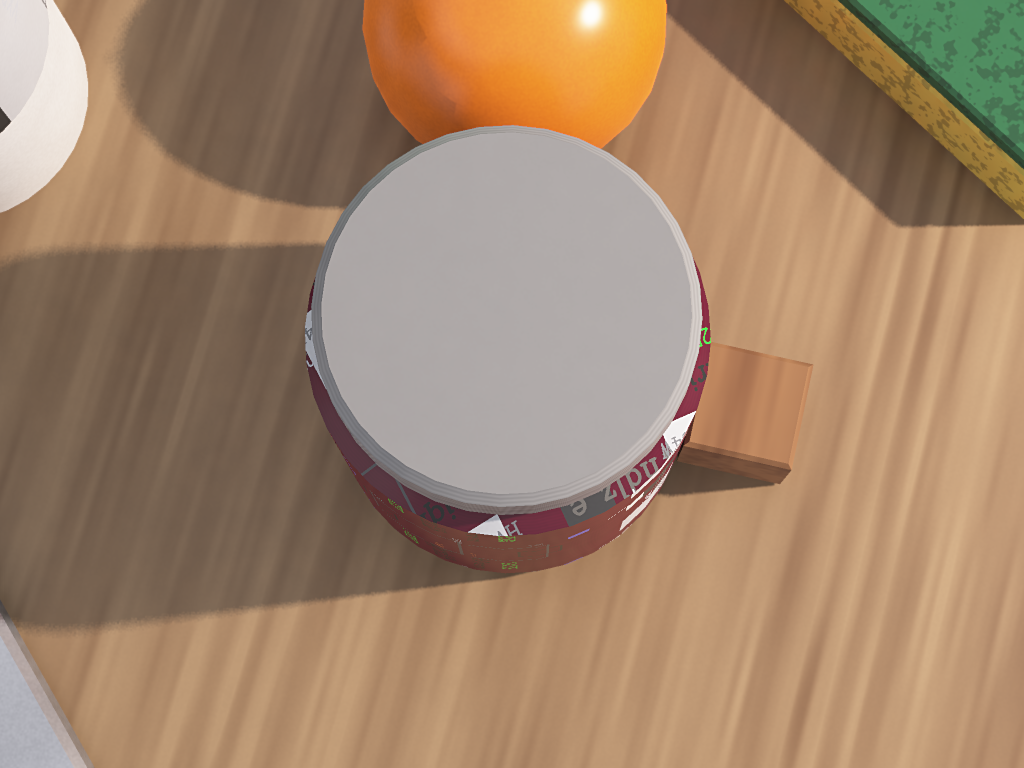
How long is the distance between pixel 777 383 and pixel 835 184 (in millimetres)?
58

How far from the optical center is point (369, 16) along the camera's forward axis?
1.442ft

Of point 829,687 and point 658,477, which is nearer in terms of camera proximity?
point 658,477

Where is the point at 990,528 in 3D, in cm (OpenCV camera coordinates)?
(10.5, 3.2, 46.0)

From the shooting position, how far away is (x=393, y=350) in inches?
14.63

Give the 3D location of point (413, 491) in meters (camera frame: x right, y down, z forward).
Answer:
(-0.018, 0.020, 0.384)

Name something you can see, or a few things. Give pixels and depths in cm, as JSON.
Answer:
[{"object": "block", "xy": [748, 414], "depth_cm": 44.2}]

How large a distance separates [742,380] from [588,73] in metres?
0.073

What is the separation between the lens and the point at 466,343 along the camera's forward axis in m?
0.372

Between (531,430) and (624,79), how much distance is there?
0.323 ft

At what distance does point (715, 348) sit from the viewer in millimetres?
445

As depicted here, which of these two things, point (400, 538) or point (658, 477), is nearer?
point (658, 477)

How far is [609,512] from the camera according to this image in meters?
0.392

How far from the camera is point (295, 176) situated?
47.7cm

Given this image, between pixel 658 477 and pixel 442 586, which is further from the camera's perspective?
pixel 442 586

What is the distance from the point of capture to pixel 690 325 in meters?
0.372

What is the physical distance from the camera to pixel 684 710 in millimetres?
453

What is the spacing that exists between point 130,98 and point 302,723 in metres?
0.148
